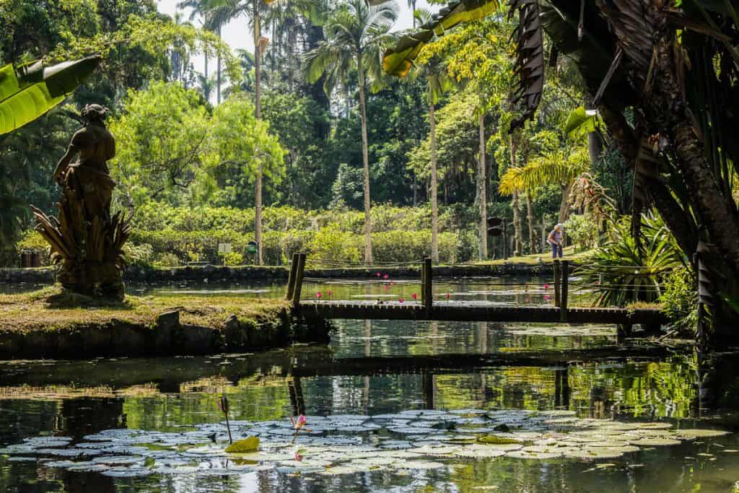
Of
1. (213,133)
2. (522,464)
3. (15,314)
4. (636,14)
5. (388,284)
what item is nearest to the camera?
(522,464)

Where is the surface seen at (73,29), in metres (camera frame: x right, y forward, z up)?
(-10.88, 34.94, 7.98)

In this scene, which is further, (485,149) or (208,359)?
(485,149)

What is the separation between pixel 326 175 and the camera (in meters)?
60.8

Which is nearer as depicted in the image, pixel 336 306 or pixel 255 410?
pixel 255 410

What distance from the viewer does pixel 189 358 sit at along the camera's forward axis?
12562 mm

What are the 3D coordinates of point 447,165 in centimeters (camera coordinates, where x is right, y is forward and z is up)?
(429, 5206, 442)

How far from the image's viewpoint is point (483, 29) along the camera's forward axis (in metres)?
31.7

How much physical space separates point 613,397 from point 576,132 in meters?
21.6

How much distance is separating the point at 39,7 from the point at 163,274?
10.4 meters

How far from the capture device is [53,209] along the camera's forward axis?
48000mm

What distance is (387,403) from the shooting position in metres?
9.25

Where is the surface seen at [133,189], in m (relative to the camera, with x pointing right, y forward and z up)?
(-8.98, 36.16, 2.17)

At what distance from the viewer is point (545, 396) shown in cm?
965

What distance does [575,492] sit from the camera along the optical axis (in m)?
5.71

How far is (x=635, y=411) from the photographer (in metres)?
8.66

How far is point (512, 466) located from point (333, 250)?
36183mm

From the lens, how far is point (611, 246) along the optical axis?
656 inches

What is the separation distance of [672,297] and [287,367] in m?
6.12

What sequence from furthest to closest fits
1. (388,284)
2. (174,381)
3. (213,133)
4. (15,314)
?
(213,133) > (388,284) > (15,314) > (174,381)

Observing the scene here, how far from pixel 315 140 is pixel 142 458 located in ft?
183

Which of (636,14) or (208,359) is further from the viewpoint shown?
(208,359)

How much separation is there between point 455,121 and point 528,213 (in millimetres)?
7966
